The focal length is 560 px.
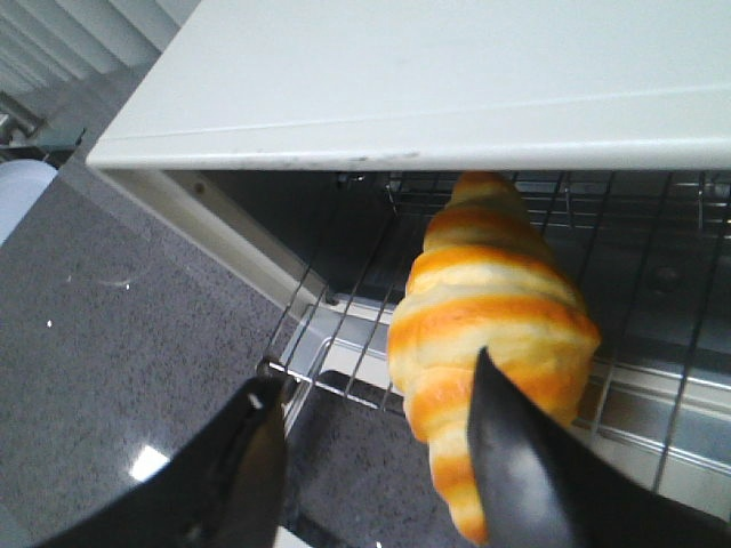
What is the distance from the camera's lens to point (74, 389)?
52.2 centimetres

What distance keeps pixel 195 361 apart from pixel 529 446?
40.6cm

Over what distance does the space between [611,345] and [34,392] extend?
1.764 feet

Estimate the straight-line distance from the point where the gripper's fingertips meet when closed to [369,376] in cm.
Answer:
19.1

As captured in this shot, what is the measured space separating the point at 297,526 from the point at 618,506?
29.2cm

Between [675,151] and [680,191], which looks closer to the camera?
[675,151]

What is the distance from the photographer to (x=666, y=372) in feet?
0.754

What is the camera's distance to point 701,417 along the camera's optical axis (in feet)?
0.707

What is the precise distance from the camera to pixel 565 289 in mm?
194

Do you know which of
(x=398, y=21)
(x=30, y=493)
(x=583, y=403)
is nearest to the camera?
(x=398, y=21)

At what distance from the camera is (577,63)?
0.376ft

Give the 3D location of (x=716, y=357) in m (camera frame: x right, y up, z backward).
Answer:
(0.143, -0.039, -0.229)

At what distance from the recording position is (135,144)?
22.3 cm

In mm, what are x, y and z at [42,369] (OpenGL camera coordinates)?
(-322, -110, -574)

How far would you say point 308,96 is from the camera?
168mm

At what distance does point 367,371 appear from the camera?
0.307m

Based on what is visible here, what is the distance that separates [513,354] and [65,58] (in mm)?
1082

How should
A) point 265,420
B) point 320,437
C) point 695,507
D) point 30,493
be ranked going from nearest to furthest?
point 265,420 < point 695,507 < point 320,437 < point 30,493

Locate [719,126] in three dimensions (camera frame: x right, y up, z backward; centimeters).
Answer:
(5.7, 2.1, -9.0)

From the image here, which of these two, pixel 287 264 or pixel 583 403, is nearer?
pixel 583 403

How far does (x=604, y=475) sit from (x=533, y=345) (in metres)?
0.112

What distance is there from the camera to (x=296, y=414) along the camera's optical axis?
1.206 ft

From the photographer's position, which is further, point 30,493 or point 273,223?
point 30,493

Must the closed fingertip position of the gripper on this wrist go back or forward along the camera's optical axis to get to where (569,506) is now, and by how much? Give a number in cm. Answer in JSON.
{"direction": "back", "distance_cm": 4.9}

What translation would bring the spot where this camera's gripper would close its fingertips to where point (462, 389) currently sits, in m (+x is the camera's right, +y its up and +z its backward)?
(0.031, -0.012, -0.074)

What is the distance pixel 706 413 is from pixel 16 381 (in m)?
0.618

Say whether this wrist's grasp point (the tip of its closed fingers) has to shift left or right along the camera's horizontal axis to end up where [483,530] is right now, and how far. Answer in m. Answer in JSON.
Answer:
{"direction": "right", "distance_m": 0.018}
